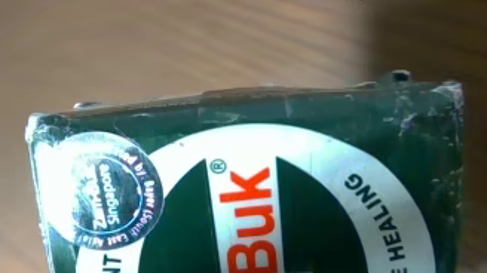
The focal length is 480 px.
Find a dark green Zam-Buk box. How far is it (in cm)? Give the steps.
Location: (251, 208)
Edge pixels: (49, 260), (455, 252)
Apparent span = √((455 − 49)² + (260 − 252)²) = 406 px
Physical span ≈ 5.8 cm
Distance from the camera = focal length × physical span ÷ apparent span = 480 × 5.8 ÷ 406 = 6.9 cm
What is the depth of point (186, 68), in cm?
16.3
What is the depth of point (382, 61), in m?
0.121
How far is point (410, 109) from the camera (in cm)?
6.6
